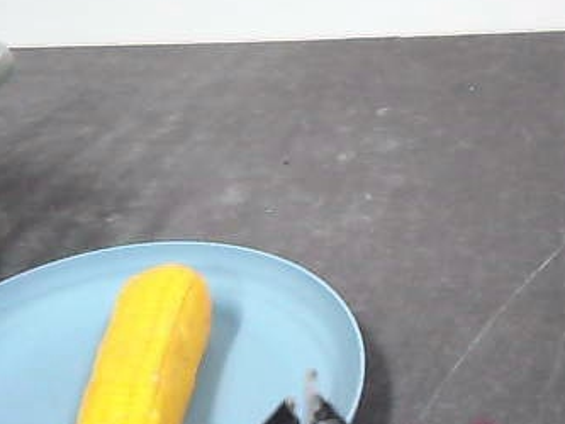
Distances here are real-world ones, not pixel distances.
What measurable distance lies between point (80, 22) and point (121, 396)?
0.637m

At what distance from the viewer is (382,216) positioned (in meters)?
0.447

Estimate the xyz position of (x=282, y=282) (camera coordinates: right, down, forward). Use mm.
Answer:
(0, 34, 362)

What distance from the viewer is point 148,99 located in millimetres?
666

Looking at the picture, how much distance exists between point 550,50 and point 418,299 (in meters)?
0.401

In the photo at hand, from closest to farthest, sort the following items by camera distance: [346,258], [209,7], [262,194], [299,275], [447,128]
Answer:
[299,275]
[346,258]
[262,194]
[447,128]
[209,7]

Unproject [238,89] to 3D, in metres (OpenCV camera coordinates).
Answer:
(-0.038, -0.105, 0.667)

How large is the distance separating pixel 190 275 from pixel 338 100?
1.034ft

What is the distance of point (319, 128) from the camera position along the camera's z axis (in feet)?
1.892

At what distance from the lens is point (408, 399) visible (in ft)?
1.008

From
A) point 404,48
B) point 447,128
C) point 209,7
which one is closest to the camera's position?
point 447,128

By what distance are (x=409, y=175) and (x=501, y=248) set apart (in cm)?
10.4

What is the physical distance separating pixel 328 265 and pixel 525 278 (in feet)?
0.330

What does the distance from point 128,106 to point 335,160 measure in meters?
0.221

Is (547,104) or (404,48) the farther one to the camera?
(404,48)

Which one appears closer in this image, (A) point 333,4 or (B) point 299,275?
(B) point 299,275

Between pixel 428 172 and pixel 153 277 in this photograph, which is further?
pixel 428 172

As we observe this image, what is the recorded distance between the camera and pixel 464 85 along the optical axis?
0.624 meters

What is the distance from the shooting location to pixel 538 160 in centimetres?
49.0

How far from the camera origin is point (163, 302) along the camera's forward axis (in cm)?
31.7

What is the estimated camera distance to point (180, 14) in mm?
800

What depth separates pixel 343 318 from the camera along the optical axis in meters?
0.324

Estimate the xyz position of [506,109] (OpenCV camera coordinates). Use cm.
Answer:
(16.6, -7.6, 57.1)
